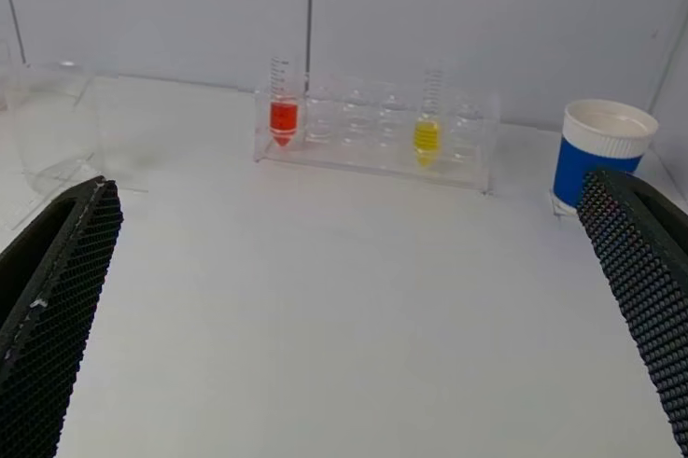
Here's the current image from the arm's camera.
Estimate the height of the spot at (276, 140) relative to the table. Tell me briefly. Its height is 1.6 centimeters.
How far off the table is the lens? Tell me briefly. The camera is at 30.7 centimeters.
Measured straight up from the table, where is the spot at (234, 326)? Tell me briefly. Its height is 0.0 centimeters.
